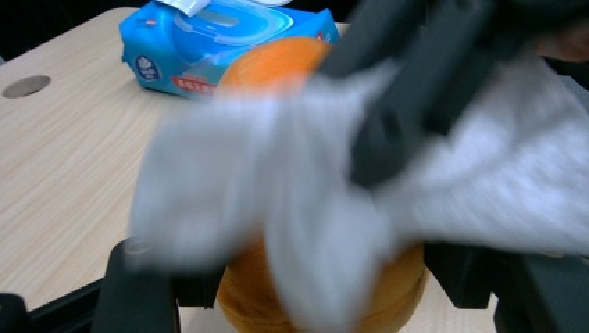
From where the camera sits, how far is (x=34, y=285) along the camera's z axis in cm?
18.7

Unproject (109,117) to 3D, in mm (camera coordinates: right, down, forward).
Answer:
(-187, -50, 303)

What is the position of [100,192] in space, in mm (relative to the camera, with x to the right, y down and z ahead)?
(-152, 20, 235)

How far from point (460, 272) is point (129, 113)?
324 millimetres

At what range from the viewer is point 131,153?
26.4cm

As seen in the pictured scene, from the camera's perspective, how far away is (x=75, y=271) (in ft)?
0.63

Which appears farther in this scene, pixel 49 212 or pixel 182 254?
pixel 49 212

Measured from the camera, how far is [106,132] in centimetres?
28.6

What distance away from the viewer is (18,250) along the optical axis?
204mm

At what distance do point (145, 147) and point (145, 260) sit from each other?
231 mm

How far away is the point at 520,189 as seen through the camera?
0.06 metres

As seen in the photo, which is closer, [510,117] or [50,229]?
[510,117]

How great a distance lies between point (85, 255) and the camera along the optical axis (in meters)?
0.20

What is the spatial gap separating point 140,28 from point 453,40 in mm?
315

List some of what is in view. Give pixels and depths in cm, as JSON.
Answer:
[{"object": "white wipe", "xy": [229, 160], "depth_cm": 5.7}]

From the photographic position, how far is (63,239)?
0.21 metres

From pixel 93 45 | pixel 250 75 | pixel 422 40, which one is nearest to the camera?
pixel 422 40

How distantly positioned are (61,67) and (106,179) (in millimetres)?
243
